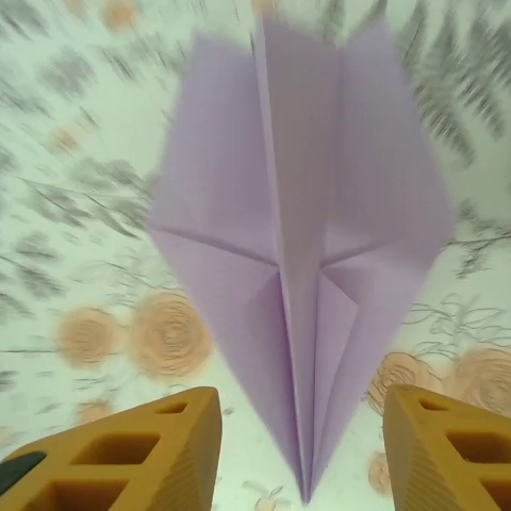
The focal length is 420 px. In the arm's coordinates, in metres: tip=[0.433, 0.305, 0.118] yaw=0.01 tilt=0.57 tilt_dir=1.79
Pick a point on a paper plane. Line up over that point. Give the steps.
Paper plane: pixel (299, 245)
Where the gripper would land: (328, 354)
Gap right in the picture ≈ -0.012 m
Gap up in the picture ≈ 0.046 m
Picture right, in the arm's axes = (cos(yaw), sin(yaw)) = (cos(0.01), sin(0.01)) = (1.000, 0.010)
Picture up, in the arm's axes = (-sin(yaw), cos(yaw)) = (-0.010, 1.000)
Move = gap right × picture right + gap up × picture up = -0.012 × (1.000, 0.010) + 0.046 × (-0.010, 1.000) = (-0.012, 0.046) m
Goal = tip + move = (0.433, 0.305) + (-0.012, 0.046) = (0.421, 0.351) m
Length of the move = √((-0.012)² + 0.046²) = 0.048 m
Lined up to begin with (within 0.02 m)? 0.048 ≥ 0.02, so no
